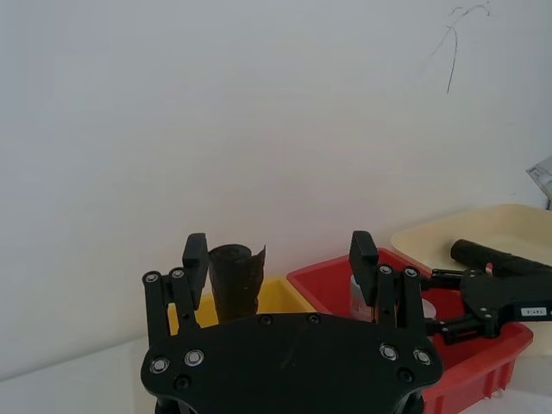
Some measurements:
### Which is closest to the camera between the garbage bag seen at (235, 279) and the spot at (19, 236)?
the garbage bag seen at (235, 279)

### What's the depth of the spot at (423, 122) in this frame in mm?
612mm

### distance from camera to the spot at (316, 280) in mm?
508mm

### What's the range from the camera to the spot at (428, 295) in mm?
463mm

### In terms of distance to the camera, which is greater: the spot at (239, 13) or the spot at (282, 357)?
the spot at (239, 13)

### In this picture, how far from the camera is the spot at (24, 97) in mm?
368mm

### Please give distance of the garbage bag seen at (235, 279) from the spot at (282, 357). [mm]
246mm

